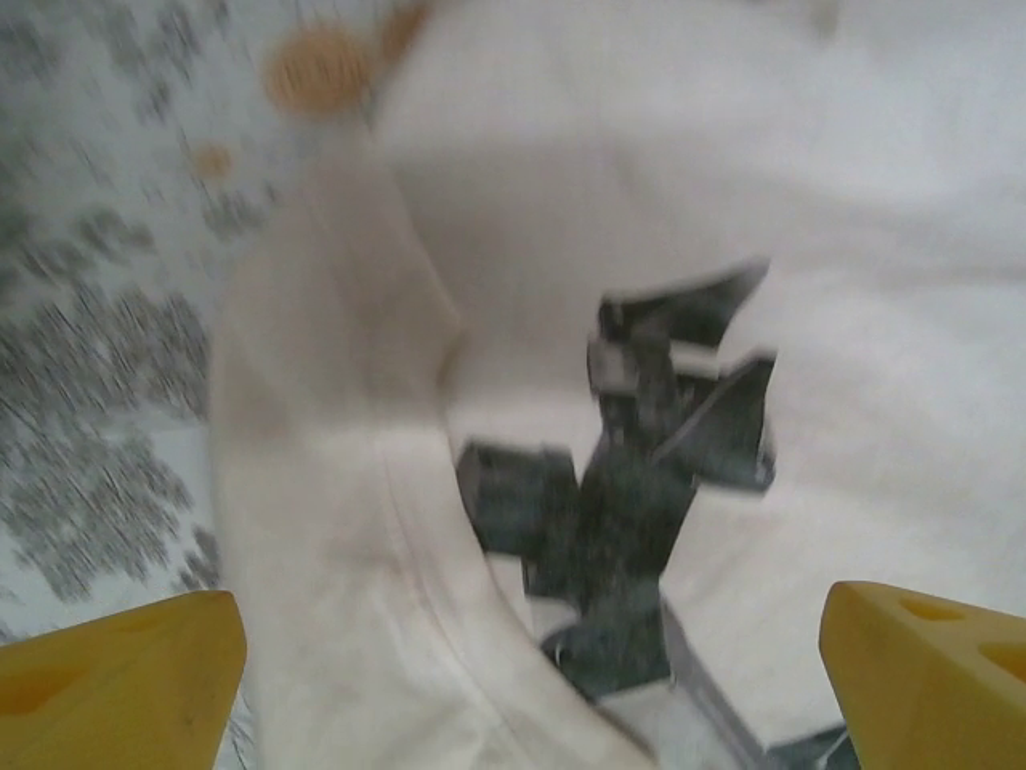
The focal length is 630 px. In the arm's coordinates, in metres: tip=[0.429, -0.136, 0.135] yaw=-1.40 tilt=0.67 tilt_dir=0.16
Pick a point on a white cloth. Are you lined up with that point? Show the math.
White cloth: pixel (582, 151)
Spot straight below the gripper: (526, 564)
Error right in the picture ≈ 0.023 m
Error up in the picture ≈ 0.144 m
Picture right, in the arm's axes = (cos(yaw), sin(yaw)) = (cos(-1.40), sin(-1.40)) = (0.170, -0.985)
Picture up, in the arm's axes = (-sin(yaw), cos(yaw)) = (0.985, 0.170)
Move = error right × picture right + error up × picture up = 0.023 × (0.170, -0.985) + 0.144 × (0.985, 0.170) = (0.146, 0.002) m
Target = tip + move = (0.429, -0.136) + (0.146, 0.002) = (0.575, -0.134) m
Length of the move = √(0.146² + 0.002²) = 0.146 m
Lined up (within 0.02 m)? 0.146 ≥ 0.02, so no
